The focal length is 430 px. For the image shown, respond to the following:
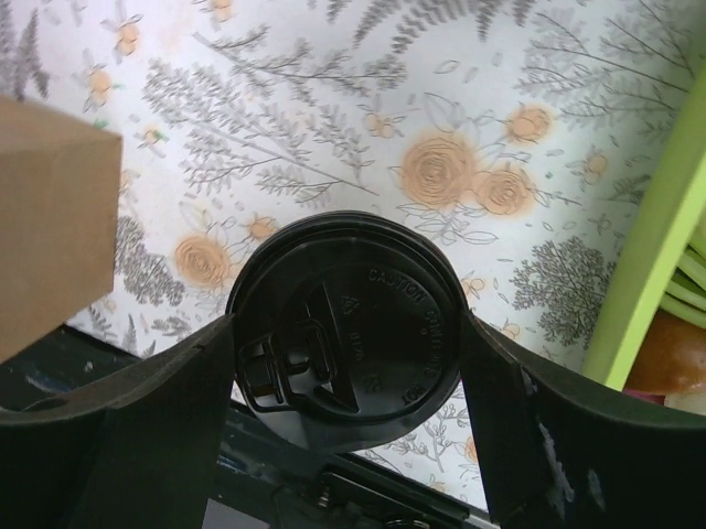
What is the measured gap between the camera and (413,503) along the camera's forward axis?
37.2cm

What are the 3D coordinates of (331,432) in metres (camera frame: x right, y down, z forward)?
(-0.008, 0.059, 0.156)

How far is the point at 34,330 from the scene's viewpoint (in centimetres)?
26.0

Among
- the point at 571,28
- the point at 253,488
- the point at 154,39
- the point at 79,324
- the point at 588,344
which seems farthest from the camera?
the point at 253,488

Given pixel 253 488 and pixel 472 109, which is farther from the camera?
pixel 253 488

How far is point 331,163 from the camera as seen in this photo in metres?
0.264

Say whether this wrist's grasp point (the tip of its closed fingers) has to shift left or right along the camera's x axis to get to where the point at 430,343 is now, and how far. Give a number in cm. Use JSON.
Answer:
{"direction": "right", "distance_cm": 2.8}

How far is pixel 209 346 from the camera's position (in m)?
0.115

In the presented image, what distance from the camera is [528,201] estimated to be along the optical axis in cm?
25.5

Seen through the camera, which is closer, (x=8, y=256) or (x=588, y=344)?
(x=8, y=256)

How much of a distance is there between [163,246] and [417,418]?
0.228m

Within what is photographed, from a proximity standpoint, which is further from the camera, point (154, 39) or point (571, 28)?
point (154, 39)

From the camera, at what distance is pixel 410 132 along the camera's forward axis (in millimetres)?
249

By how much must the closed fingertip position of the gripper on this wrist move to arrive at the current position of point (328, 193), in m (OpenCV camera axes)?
(-0.014, -0.067, 0.123)

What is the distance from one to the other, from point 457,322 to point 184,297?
0.235m

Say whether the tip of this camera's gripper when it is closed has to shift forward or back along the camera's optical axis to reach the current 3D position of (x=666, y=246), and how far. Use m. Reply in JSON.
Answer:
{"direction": "forward", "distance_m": 0.027}

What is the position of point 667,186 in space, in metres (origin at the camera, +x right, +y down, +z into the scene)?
(0.142, -0.037, 0.194)

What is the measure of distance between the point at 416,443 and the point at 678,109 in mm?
282

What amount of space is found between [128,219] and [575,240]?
29.5 centimetres

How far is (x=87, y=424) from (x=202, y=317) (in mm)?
274

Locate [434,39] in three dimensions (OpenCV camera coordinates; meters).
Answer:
(0.043, -0.122, 0.228)

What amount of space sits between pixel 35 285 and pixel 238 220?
122 millimetres

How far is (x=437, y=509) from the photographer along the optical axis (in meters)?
0.368

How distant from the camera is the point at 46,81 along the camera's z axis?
0.269m

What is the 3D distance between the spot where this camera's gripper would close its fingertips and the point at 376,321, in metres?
0.010

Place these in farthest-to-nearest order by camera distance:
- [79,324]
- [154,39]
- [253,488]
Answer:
1. [253,488]
2. [79,324]
3. [154,39]

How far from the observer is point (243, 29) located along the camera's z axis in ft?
0.787
